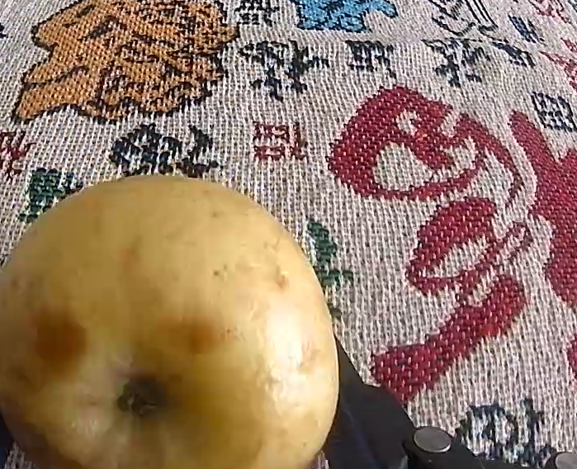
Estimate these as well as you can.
> For this image, determine the depth of the yellow apple near [165, 356].
A) 71 mm B) 122 mm C) 42 mm
A
> For this image, determine the depth of pixel [481, 248].
A) 156 mm B) 109 mm C) 76 mm
A
> For this image, determine the depth of pixel [264, 181].
A) 256 mm B) 159 mm C) 98 mm
B
